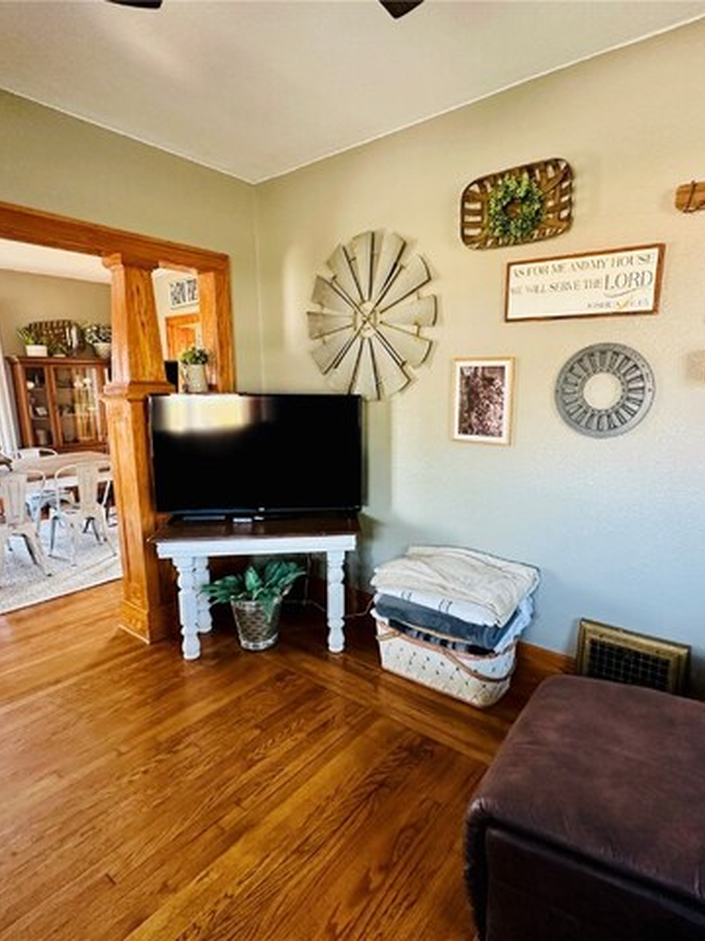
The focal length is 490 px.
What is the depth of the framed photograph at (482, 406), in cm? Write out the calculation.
Opposite edges: (483, 359), (483, 443)
Physical span ≈ 38.8 cm
Span in the image = 443 − 359 = 84 px
Distance from the camera = focal length × physical span / span in the image = 490 × 38.8 / 84 = 226.3 cm
